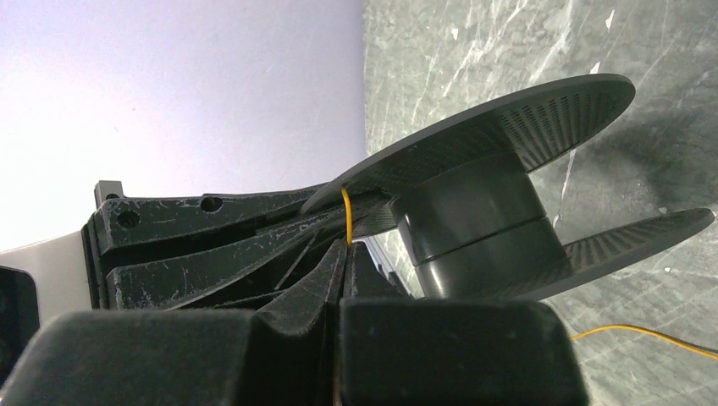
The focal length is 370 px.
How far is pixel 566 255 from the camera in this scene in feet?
0.572

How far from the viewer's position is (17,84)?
570mm

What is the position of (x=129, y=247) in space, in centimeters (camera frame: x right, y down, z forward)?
(-9.6, 1.9, 14.8)

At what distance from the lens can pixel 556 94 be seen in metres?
0.138

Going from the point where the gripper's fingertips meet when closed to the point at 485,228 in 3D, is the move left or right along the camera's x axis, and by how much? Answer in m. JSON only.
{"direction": "right", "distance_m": 0.061}

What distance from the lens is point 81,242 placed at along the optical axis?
0.510 feet

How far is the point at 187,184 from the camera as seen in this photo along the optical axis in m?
0.724

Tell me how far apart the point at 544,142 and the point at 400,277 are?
0.549 m

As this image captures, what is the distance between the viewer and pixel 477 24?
1.123 ft

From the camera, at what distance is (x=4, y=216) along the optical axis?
0.651 metres

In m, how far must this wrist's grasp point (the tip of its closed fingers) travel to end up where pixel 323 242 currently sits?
0.038

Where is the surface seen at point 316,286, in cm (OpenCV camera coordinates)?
(-1.2, 2.1, 9.2)

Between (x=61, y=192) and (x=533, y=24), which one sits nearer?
(x=533, y=24)

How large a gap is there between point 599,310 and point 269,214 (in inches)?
9.69

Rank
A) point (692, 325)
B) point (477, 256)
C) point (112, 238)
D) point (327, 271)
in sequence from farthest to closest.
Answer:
1. point (692, 325)
2. point (477, 256)
3. point (112, 238)
4. point (327, 271)

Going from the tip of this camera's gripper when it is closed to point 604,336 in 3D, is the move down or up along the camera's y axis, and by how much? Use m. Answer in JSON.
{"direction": "down", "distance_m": 0.080}

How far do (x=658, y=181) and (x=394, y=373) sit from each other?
246mm

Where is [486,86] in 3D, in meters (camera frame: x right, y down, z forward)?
(0.115, -0.109, 0.347)

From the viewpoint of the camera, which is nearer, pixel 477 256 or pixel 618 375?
pixel 477 256

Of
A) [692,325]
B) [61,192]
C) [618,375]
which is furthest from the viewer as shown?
[61,192]

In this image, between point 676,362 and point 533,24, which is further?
point 533,24

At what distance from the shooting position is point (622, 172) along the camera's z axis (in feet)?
0.754

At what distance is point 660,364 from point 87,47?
2.603 feet

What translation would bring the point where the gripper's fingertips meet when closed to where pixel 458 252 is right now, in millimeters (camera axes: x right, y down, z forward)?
(49, 5, 22)

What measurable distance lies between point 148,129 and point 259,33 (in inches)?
10.38

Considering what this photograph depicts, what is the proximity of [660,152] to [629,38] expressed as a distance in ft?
0.225

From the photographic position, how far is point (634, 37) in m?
0.208
